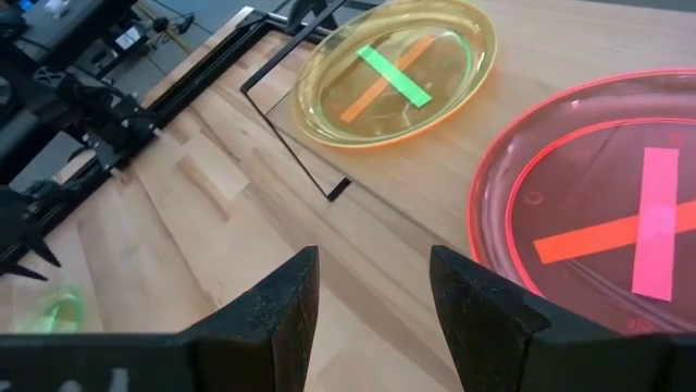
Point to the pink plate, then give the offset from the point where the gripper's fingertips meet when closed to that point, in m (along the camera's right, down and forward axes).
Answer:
(609, 207), offset (0.112, -0.015, 0.053)

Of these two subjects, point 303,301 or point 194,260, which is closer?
point 303,301

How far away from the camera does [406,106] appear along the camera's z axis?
248 mm

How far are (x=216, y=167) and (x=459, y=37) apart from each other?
413 mm

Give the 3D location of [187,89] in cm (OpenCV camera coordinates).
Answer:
(-31.3, -21.7, 69.6)

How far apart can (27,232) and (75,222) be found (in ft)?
0.620

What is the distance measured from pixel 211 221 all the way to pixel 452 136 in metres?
0.377

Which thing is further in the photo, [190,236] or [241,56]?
[241,56]

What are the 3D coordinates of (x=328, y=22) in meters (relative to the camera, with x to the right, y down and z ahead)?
(-0.032, -0.343, 0.679)

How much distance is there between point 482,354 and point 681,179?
15.2 cm

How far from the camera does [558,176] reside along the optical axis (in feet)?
0.587

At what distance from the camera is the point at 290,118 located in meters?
0.297

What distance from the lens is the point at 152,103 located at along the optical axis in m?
0.715

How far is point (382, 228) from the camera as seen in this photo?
379 millimetres

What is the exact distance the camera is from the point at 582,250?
0.518 feet

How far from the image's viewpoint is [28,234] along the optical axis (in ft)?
1.501

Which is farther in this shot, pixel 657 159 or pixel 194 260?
pixel 194 260

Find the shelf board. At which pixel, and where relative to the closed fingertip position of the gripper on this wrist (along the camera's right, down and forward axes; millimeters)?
(419, 201), offset (33, -17, 97)

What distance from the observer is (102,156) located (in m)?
0.669
